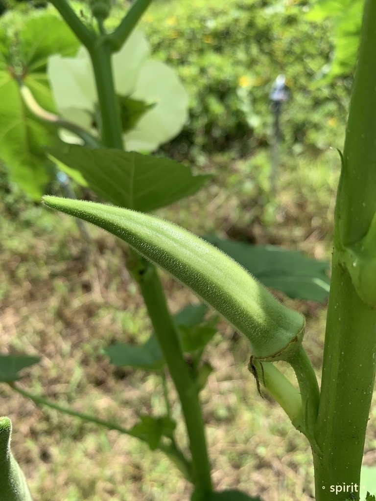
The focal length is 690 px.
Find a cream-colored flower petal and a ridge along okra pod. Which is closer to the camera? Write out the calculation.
Cream-colored flower petal: at (163, 110), depth: about 41.9 cm
Ridge along okra pod: at (201, 276), depth: about 26.2 cm
Comparison: 26.2 < 41.9
Closer: ridge along okra pod
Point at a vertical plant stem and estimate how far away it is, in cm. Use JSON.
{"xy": [157, 289], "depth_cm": 36.8}
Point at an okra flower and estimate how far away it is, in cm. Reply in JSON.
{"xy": [132, 90], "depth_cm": 40.9}
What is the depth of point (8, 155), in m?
0.486
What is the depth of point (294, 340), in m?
0.270
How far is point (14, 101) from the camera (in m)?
0.464
